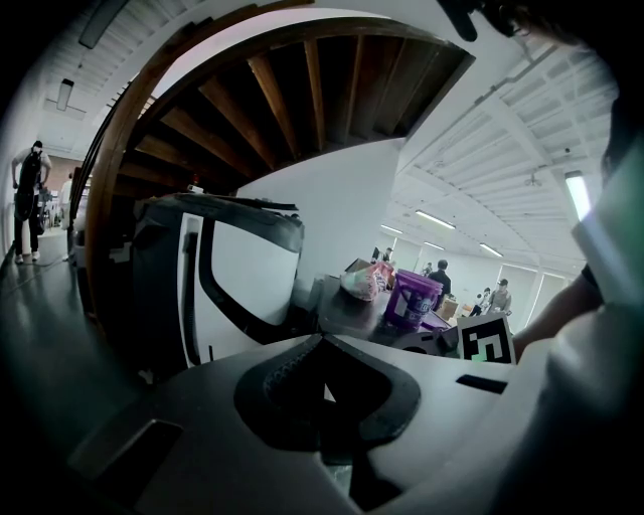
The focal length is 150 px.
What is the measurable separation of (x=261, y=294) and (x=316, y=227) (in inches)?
51.18

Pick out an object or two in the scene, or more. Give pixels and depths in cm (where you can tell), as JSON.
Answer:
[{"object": "wooden stair underside", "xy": [293, 91]}, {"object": "tub", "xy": [410, 300], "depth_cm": 42.8}, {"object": "machine", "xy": [237, 288], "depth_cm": 43.0}]

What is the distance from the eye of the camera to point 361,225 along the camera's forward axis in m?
1.666

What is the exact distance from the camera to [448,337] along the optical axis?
0.461 feet

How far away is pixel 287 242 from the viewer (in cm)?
49.2

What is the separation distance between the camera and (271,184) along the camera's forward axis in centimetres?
158.1

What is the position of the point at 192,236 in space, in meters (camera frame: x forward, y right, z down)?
(0.367, -0.372, -0.067)

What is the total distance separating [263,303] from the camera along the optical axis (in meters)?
0.476

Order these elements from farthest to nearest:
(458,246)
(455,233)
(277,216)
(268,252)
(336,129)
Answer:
(458,246)
(455,233)
(336,129)
(277,216)
(268,252)

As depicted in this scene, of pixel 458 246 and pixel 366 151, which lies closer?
pixel 366 151

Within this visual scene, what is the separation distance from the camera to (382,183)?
1.566 meters

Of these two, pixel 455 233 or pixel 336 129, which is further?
pixel 455 233

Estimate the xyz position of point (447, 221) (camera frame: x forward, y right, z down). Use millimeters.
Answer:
(3380, 3457, -1033)

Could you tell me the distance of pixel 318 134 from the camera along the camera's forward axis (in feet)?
3.749

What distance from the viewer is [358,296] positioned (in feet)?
1.909

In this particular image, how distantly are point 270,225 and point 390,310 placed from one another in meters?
0.484

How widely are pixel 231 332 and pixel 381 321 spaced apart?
1.600 ft

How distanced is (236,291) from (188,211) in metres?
0.283
